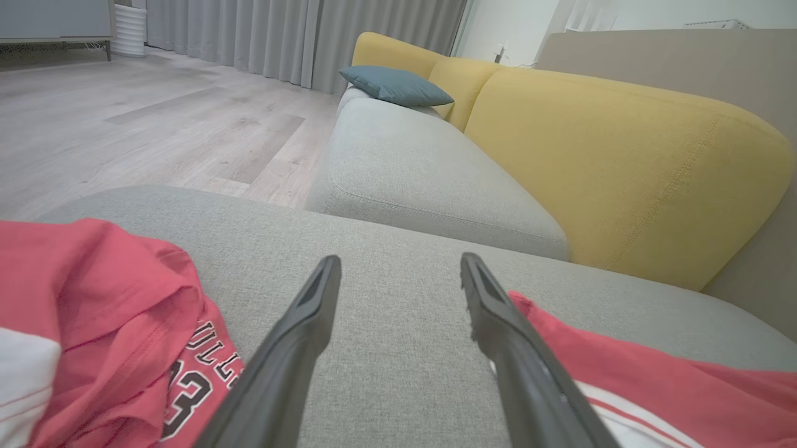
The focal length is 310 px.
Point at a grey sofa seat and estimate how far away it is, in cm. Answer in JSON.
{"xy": [402, 387], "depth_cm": 19.5}
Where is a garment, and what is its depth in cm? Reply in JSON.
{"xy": [112, 315], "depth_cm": 15.4}
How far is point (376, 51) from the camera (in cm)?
243.9
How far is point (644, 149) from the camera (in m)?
0.582
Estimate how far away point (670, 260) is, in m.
0.606
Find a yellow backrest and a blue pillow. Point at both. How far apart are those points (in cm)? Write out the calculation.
Yellow backrest: pixel (654, 167), depth ≈ 55.8 cm
Blue pillow: pixel (394, 86), depth ≈ 149.5 cm
Gap across the image ≈ 79.5 cm
Depth gap = 149.5 − 55.8 = 93.7 cm
Total distance = √(gap across the image² + depth gap²) = √(79.5² + 93.7²) = 122.9 cm
